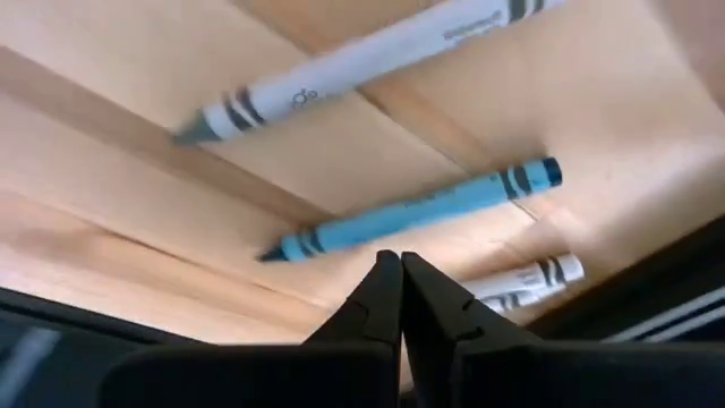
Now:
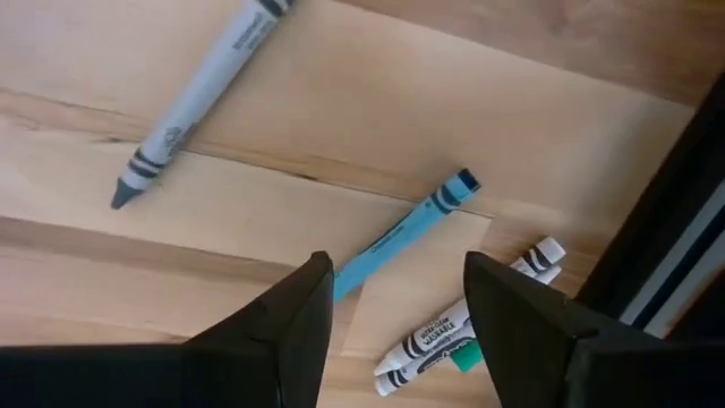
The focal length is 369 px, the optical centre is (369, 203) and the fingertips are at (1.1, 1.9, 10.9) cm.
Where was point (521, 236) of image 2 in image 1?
[547, 244]
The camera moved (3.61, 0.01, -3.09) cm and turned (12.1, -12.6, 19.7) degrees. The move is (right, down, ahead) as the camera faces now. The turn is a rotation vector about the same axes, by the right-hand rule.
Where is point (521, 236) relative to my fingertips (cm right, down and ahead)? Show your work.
Same point in image 1: (547, 244)
Lens distortion: small
With the camera's turn undone = (547, 244) rotated by (-12.1, 12.6, -19.7) degrees = (687, 246)
Shift in x = 687 − 521 = 166 px
Pixels from centre = 687 − 369 = 318 px
Depth = (focal length × move right − pixels from centre × move ahead) / shift = (369 × 3.61 − 318 × (-3.09)) / 166 = (1332.09 − (-982.62)) / 166 = 2314.71 / 166 = 13.9 cm
Right of the camera = (x − centre x) × depth / focal length = (521 − 369) × 13.9 / 369 = 5.7 cm
Down from the camera = (y − centre y) × depth / focal length = (236 − 203) × 13.9 / 369 = 1.2 cm
Offset = (right, down, depth) − fingertips = (5.7, 1.2, 13.9) − (1.1, 1.9, 10.9) = (4.6, -0.7, 3.0) cm
Between the fingers? no
